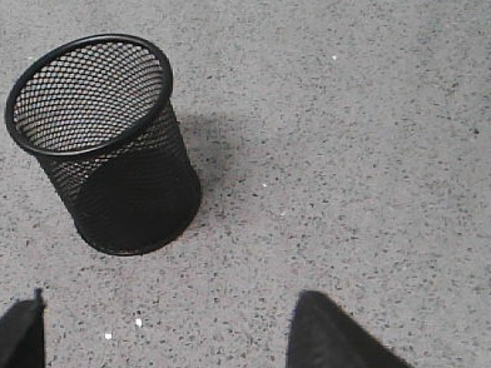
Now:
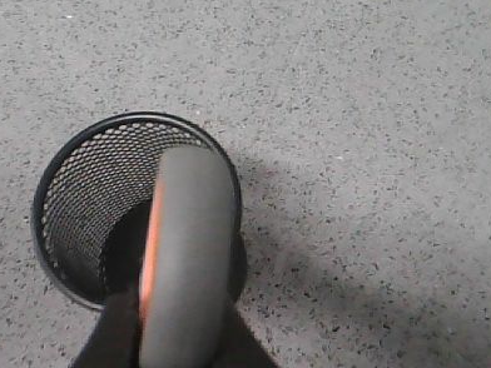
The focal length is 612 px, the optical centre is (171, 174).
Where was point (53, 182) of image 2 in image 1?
[21, 99]
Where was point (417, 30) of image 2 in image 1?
[308, 10]
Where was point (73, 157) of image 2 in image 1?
[36, 81]
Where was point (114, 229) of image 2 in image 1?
[83, 182]
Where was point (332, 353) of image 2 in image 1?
[283, 230]
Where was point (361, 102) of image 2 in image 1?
[274, 61]
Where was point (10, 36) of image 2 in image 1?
out of view
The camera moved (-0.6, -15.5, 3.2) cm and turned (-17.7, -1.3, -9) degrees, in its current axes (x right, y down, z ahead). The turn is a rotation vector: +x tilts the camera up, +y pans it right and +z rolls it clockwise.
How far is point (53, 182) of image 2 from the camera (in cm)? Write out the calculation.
Same point in image 1: (21, 99)
Lens distortion: small
With the camera's turn undone = (21, 99) rotated by (17.7, 1.3, 9) degrees = (52, -130)
Parallax in y = -130 - 182 = -312 px
Pixels from centre = -130 - 174 = -304 px
Depth = (focal length × move down - pixels from centre × move ahead) / parallax = (612 × (-15.5) - (-304) × 3.2) / (-312) = (-9486 - (-972.8)) / (-312) = -8513.2 / (-312) = 27.3 cm
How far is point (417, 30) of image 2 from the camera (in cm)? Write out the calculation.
Same point in image 1: (308, 10)
Lens distortion: small
With the camera's turn undone = (308, 10) rotated by (17.7, 1.3, 9) degrees = (387, -190)
Parallax in y = -190 - 30 = -220 px
Pixels from centre = -190 - 174 = -364 px
Depth = (focal length × move down - pixels from centre × move ahead) / parallax = (612 × (-15.5) - (-364) × 3.2) / (-220) = (-9486 - (-1164.8)) / (-220) = -8321.2 / (-220) = 37.8 cm
